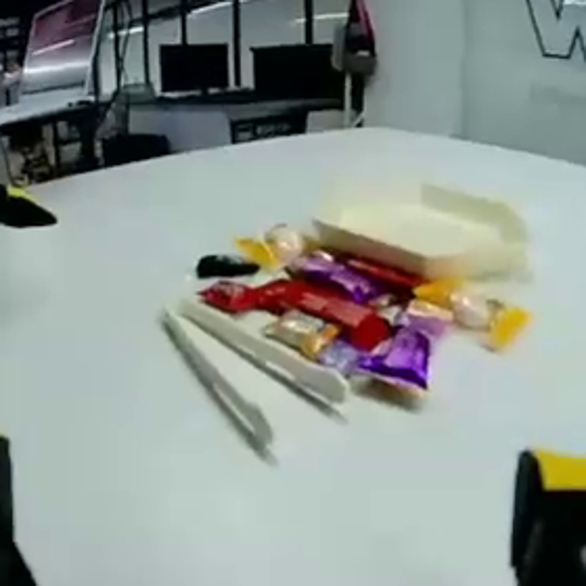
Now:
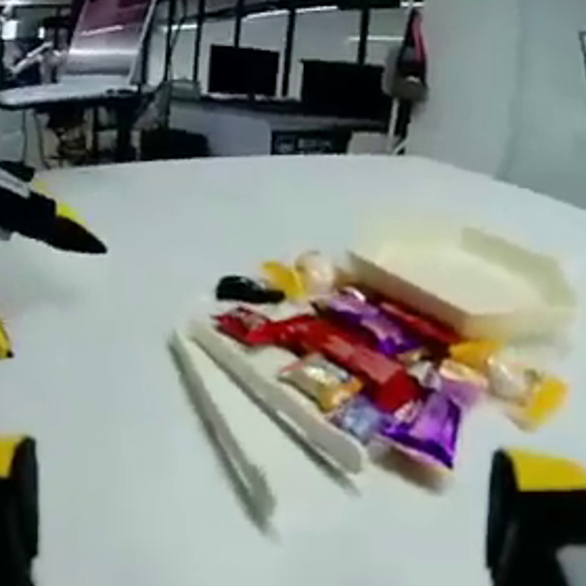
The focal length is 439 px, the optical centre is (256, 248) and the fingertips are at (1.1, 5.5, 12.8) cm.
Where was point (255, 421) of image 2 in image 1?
[246, 373]
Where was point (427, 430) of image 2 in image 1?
[400, 358]
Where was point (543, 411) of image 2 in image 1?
[507, 334]
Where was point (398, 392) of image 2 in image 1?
[371, 332]
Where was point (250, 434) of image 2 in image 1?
[244, 383]
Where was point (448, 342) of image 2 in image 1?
[412, 285]
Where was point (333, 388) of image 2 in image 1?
[313, 336]
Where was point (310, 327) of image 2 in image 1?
[287, 289]
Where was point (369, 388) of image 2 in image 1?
[344, 331]
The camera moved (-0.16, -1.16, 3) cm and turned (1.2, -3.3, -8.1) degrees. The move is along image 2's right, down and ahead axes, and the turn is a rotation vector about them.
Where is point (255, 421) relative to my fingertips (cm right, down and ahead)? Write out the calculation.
Match in image 1: (246, 373)
Lens distortion: too large to triangulate
Depth: about 20.1 cm
Right of the camera: about 0.0 cm
Down from the camera: about 8.4 cm
Offset = (right, down, depth) - fingertips = (0.0, 8.4, 20.1) - (1.1, 5.5, 12.8) = (-1.1, 2.9, 7.3) cm
Would closing now pinch that exact spot? no
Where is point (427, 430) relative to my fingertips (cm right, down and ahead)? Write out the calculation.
Match in image 1: (400, 358)
Lens distortion: too large to triangulate
Depth: about 17.8 cm
Right of the camera: about 7.9 cm
Down from the camera: about 8.4 cm
Offset = (right, down, depth) - fingertips = (7.9, 8.4, 17.8) - (1.1, 5.5, 12.8) = (6.8, 2.9, 5.0) cm
Would closing now pinch that exact spot? no
